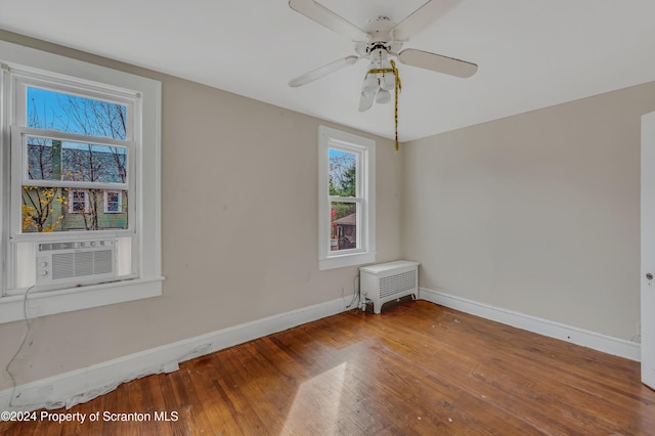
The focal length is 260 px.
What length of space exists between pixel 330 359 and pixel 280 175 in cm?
185

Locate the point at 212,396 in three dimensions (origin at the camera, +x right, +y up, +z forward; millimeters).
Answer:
(-795, -1233, 1823)

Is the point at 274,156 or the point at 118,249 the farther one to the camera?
the point at 274,156

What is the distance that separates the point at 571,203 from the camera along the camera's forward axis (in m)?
2.59

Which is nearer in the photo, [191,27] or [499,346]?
[191,27]

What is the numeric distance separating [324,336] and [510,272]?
220cm

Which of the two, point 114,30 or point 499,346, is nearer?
point 114,30

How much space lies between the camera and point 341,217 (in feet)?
11.6

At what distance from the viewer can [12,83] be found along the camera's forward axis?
1.70m

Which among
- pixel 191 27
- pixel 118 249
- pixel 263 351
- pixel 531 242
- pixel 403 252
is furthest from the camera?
pixel 403 252

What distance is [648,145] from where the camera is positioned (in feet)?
6.39

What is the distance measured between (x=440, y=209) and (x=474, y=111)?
1.31 meters

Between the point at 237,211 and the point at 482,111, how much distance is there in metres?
2.80

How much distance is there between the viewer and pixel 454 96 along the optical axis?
2.52 metres

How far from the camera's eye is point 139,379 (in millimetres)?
2008

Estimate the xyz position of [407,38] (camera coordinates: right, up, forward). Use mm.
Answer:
(432, 965, 1419)

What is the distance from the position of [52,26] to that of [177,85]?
741 millimetres

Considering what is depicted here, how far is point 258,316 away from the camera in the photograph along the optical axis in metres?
2.67

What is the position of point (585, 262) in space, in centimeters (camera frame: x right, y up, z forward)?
(246, -42, 252)

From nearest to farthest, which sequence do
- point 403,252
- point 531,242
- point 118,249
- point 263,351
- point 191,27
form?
1. point 191,27
2. point 118,249
3. point 263,351
4. point 531,242
5. point 403,252

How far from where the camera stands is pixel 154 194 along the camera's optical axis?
6.89ft

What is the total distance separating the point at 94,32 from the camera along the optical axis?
1.67 m

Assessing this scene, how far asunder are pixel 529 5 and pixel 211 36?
6.08 feet
